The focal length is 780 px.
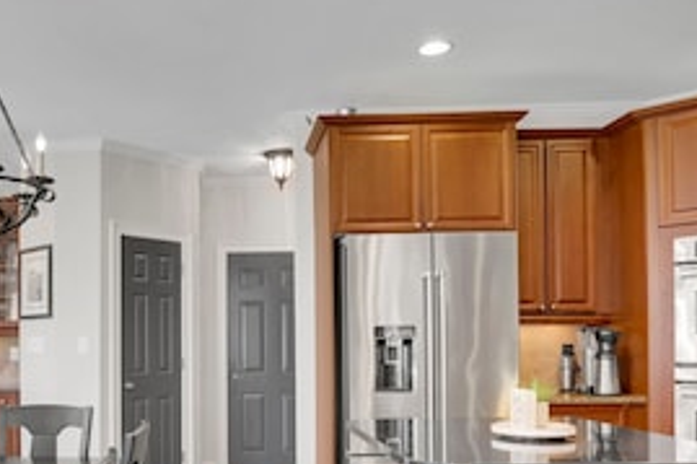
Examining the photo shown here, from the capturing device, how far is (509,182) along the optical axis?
177 inches

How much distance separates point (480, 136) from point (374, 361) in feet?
4.38

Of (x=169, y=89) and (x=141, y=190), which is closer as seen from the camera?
(x=169, y=89)

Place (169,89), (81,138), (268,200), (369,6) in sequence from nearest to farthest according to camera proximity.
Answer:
(369,6)
(169,89)
(81,138)
(268,200)

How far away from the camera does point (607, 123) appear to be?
5.07 meters

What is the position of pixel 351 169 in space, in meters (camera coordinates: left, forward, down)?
(0.02, 4.41, -0.32)

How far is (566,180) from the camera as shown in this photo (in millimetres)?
4931

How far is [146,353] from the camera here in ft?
18.0

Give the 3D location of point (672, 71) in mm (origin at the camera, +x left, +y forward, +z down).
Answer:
(-1580, 4577, -772)

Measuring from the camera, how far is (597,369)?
15.4 feet

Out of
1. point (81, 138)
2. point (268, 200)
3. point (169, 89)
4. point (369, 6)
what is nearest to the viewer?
point (369, 6)

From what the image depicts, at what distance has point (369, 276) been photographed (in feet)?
13.9

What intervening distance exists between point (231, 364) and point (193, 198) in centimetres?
139

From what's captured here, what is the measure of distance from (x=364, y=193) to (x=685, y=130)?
1.63 m

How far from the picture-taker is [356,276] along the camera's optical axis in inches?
166

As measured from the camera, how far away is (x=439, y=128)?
176 inches

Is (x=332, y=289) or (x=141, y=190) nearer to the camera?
(x=332, y=289)

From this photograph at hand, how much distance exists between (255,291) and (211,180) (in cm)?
99

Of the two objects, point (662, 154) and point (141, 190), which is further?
point (141, 190)

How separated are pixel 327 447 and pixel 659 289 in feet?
6.29

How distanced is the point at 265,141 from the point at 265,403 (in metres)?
2.21

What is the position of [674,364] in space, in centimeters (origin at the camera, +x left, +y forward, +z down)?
(-163, 439, 71)

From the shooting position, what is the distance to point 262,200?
255 inches
